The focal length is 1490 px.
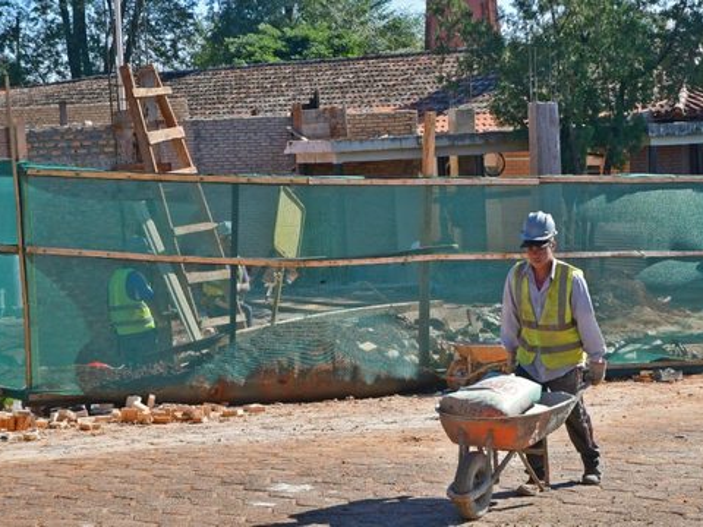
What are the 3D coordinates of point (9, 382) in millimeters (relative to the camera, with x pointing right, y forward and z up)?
(-2926, 12805, -1022)

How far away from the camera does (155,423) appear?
39.8 feet

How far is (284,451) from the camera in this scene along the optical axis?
408 inches

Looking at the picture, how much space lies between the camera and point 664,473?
30.0 ft

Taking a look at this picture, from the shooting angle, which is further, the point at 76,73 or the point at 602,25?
the point at 76,73

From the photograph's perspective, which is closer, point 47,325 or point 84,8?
point 47,325

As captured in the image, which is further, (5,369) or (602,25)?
(602,25)

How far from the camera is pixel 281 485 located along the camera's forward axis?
353 inches

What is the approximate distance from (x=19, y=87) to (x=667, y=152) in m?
24.7

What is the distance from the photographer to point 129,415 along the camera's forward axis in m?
12.1

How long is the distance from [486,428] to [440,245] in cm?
603

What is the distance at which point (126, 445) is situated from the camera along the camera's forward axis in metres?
10.9

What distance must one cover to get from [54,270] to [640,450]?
207 inches

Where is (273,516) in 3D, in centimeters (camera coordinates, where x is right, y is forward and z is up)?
(-43, 811, -137)

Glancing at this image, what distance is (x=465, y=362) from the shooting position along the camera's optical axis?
13.5m

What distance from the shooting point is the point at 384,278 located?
13380 millimetres

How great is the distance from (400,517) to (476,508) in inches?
17.3

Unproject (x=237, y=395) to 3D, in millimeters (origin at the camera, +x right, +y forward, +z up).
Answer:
(-992, 13039, -1159)

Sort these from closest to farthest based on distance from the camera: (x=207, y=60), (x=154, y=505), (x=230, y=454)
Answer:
(x=154, y=505), (x=230, y=454), (x=207, y=60)

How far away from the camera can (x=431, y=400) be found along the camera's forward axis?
13.2 m

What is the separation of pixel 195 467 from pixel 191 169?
6.53 m

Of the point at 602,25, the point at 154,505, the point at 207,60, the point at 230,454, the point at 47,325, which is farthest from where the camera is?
the point at 207,60

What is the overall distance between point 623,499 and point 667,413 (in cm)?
387
